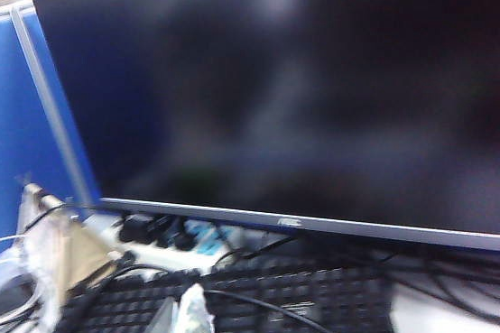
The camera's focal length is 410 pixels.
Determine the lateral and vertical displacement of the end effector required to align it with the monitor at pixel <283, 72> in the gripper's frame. 2.7 inches to the right, 2.8 inches down
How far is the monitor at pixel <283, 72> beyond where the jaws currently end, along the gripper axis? 12.6 inches
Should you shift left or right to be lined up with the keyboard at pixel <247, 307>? right
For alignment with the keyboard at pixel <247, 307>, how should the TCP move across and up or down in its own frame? 1.6 inches to the right, 13.5 inches down
